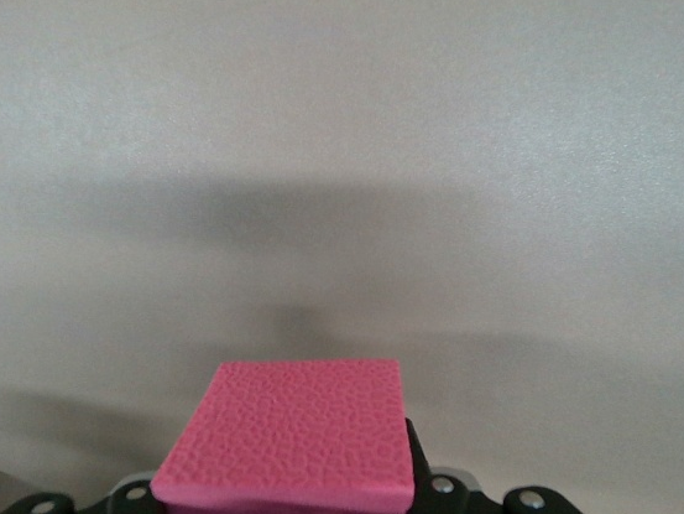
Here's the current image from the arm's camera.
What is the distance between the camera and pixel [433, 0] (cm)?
around 21.5 centimetres

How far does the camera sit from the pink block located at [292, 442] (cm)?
around 11.5 centimetres

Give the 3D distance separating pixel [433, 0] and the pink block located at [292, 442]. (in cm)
around 19.6 centimetres

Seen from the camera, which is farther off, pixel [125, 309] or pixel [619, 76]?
pixel [125, 309]

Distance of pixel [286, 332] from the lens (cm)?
around 25.0 centimetres

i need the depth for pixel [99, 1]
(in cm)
around 24.4 centimetres

